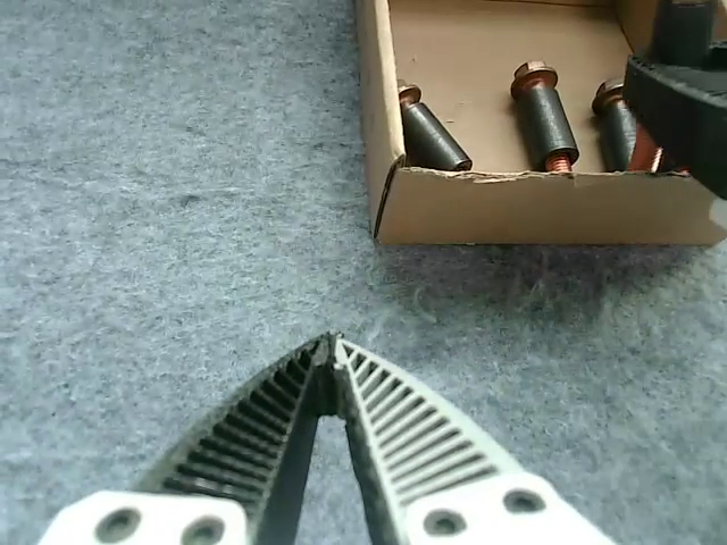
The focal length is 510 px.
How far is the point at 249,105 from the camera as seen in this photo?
0.23 m

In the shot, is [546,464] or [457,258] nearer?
[546,464]

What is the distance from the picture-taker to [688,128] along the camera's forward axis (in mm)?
145

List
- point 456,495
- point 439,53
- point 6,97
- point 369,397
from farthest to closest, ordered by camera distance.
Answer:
point 439,53, point 6,97, point 369,397, point 456,495

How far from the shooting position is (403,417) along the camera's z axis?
0.10 m

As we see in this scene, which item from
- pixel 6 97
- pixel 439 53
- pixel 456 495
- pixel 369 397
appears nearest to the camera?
pixel 456 495

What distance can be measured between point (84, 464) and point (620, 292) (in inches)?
7.88

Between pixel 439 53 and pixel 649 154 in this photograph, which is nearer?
pixel 649 154

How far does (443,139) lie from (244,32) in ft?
0.38

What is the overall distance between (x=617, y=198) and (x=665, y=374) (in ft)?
0.23

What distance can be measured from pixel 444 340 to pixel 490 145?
96mm

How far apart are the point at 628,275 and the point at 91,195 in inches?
8.48

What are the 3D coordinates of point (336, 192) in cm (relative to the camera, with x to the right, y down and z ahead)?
(-1.1, -3.3, 21.2)

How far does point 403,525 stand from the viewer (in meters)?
0.07

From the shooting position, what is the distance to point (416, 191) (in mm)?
169

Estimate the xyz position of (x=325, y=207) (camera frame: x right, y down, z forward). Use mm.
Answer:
(-15, -26, 209)

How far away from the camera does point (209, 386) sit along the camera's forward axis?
17.2 cm

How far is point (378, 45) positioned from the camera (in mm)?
178

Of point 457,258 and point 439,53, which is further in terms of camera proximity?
point 439,53

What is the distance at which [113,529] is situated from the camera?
71 millimetres

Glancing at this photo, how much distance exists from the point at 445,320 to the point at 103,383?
119 millimetres

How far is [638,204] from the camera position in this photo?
0.605 ft

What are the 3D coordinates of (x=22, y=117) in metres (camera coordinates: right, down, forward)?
(-0.141, -0.064, 0.212)
